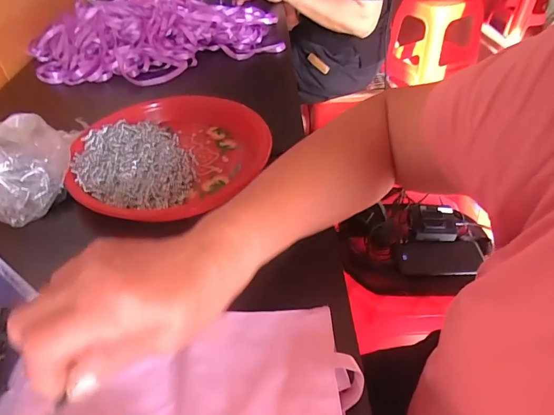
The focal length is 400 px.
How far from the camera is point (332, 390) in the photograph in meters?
0.26

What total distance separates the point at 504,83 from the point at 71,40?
0.76m

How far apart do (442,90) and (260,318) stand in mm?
227

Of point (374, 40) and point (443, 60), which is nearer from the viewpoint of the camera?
point (374, 40)

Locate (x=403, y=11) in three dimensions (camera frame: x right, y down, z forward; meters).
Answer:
(0.649, -1.006, 2.057)

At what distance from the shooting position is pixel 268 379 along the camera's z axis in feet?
0.93

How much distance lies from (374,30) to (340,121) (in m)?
0.84

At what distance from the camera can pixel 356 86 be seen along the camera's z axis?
123.5 centimetres

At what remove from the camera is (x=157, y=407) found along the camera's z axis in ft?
0.92

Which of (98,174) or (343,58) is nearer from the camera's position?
(98,174)

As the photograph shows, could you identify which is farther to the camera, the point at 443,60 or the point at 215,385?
the point at 443,60

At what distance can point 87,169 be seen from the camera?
1.504 ft

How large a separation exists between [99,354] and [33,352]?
0.103 feet

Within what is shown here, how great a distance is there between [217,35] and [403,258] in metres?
0.54

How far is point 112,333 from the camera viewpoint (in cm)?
20.8

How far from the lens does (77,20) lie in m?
0.78

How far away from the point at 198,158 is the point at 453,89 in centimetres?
31.2

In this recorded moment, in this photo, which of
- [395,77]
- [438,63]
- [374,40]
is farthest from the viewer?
[395,77]

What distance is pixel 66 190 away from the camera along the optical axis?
440 millimetres

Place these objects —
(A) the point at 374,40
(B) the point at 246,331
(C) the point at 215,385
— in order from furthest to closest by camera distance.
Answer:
(A) the point at 374,40 > (B) the point at 246,331 > (C) the point at 215,385

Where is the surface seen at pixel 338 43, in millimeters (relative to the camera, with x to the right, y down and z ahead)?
(169, -452, 1109)

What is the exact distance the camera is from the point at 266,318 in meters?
0.33

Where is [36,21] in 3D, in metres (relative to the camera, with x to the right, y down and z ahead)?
(-0.481, -0.371, 0.801)
